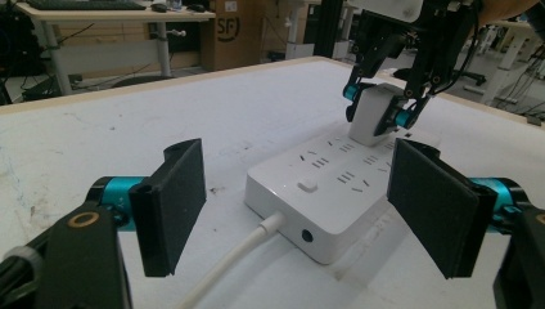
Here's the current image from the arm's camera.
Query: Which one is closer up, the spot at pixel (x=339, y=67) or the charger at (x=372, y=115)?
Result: the charger at (x=372, y=115)
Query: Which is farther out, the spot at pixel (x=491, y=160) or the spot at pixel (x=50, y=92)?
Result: the spot at pixel (x=50, y=92)
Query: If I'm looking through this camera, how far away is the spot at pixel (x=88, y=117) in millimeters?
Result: 321 mm
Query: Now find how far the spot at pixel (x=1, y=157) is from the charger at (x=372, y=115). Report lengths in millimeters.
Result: 332 mm
